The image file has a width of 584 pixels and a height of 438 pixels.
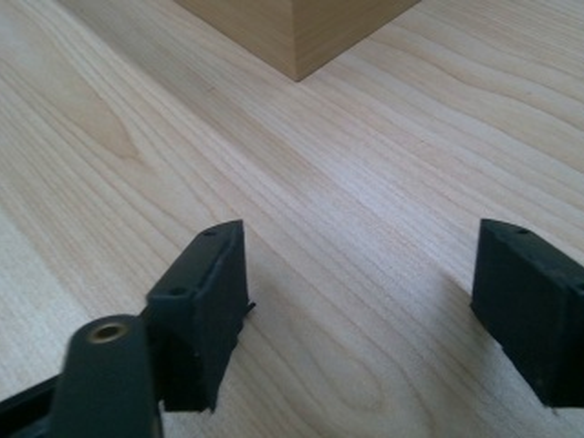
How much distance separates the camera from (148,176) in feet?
0.431

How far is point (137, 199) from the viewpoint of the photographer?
0.127 m

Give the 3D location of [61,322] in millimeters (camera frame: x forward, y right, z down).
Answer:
(108, -60, 27)

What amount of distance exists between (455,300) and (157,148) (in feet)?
0.345

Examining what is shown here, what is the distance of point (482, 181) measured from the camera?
0.123 m

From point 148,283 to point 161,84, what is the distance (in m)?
0.080

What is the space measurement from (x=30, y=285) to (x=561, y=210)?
6.15 inches

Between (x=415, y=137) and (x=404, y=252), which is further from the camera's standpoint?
(x=415, y=137)

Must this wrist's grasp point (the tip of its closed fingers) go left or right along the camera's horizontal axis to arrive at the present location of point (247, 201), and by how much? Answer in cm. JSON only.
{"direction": "left", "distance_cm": 3.2}

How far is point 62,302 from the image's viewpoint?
0.111m

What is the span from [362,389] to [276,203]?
58 millimetres

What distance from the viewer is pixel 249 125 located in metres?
0.141

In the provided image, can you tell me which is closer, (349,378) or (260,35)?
(349,378)

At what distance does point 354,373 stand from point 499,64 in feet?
0.433

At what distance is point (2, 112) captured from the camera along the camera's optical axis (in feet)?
0.492

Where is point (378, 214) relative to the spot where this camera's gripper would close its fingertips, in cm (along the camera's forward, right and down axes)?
(0.8, 0.8, -0.8)

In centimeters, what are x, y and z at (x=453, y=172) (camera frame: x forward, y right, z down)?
(12.5, 5.3, -1.5)

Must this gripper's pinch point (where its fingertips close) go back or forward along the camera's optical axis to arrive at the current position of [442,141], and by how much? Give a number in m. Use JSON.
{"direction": "forward", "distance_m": 0.021}

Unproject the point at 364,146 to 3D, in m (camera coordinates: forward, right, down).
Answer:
(0.133, 0.025, -0.024)

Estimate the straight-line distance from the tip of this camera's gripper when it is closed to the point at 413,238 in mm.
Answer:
17

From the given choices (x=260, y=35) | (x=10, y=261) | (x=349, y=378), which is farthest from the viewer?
(x=260, y=35)

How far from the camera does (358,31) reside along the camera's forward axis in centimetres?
15.7

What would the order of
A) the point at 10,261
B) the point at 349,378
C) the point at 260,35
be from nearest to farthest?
the point at 349,378 < the point at 10,261 < the point at 260,35

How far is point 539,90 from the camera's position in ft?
0.469

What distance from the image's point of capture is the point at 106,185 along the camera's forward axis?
0.429 feet
